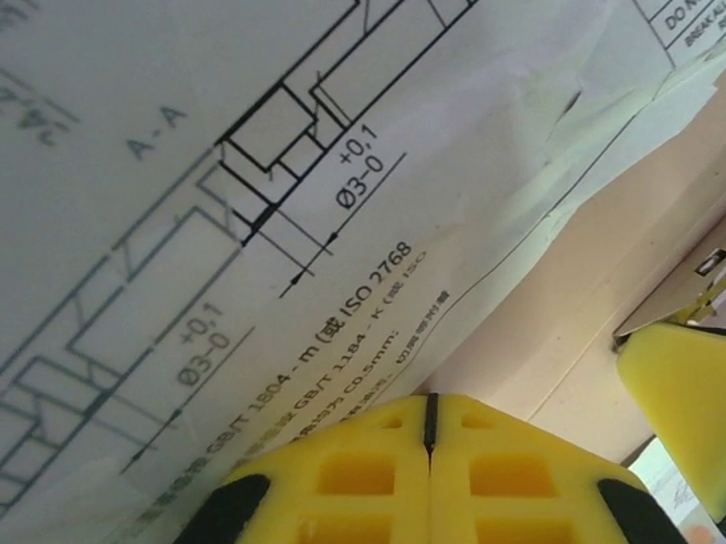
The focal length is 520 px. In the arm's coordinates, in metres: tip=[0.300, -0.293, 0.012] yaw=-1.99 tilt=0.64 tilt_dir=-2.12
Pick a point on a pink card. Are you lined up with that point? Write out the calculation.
Pink card: at (637, 216)
Where the gripper would land if it went straight down: (430, 392)
Gap right in the picture: about 0.048 m
Gap up in the picture: about 0.022 m
Picture right, in the arm's axes = (cos(yaw), sin(yaw)) = (cos(-1.99), sin(-1.99)) = (-0.407, -0.913)
Picture up, in the arm's axes = (-sin(yaw), cos(yaw)) = (0.913, -0.407)
Move = gap right * picture right + gap up * picture up = 0.048 * (-0.407, -0.913) + 0.022 * (0.913, -0.407) = (0.001, -0.053) m
Goal = tip + move = (0.300, -0.293) + (0.001, -0.053) = (0.301, -0.346) m
Distance to move = sqrt(0.001^2 + (-0.053)^2) = 0.053 m
Lined up (within 0.02 m)? 0.053 >= 0.02, so no
